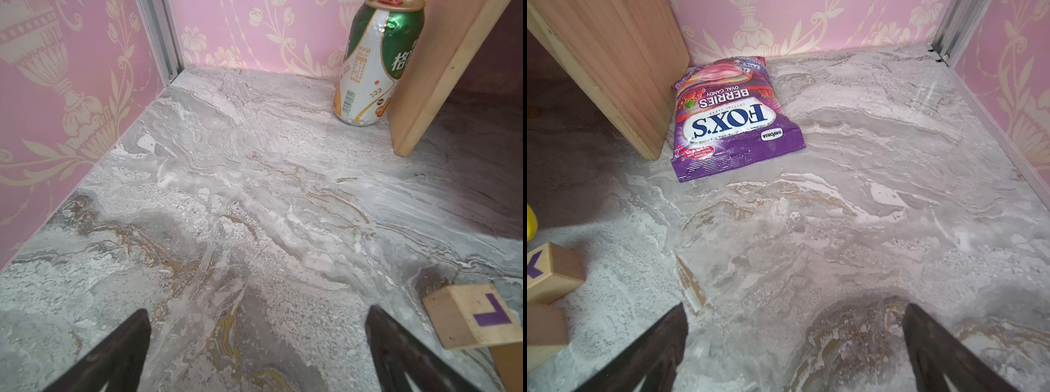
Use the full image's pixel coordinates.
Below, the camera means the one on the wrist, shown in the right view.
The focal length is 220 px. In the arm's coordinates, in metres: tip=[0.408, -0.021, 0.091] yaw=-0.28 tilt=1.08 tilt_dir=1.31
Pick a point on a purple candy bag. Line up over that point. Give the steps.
Purple candy bag: pixel (729, 119)
Spot straight below the gripper: (796, 334)
Gap right in the image ≈ -0.067 m
Gap up in the image ≈ 0.175 m
Image right, in the arm's axes = (cos(yaw), sin(yaw)) = (cos(-0.28), sin(-0.28)) = (0.961, -0.276)
Image up, in the arm's axes = (-sin(yaw), cos(yaw)) = (0.276, 0.961)
Move = gap right × image right + gap up × image up = -0.067 × (0.961, -0.276) + 0.175 × (0.276, 0.961) = (-0.016, 0.187) m
New position = tip + move = (0.408, -0.021) + (-0.016, 0.187) = (0.392, 0.166) m
Distance to move = √((-0.016)² + 0.187²) = 0.188 m
Lined up already (within 0.02 m)? 0.188 ≥ 0.02, so no
